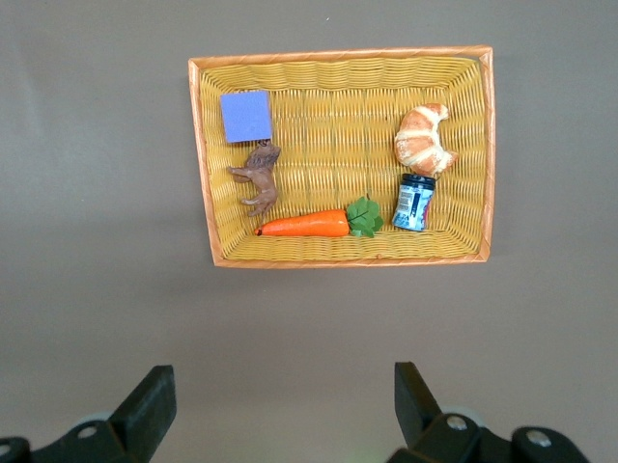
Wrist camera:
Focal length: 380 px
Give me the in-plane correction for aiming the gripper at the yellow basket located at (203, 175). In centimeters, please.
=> Correction is 13.1 centimetres to the left and 9.8 centimetres up.
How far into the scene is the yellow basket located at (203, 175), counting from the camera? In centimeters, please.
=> Its depth is about 50.3 centimetres.
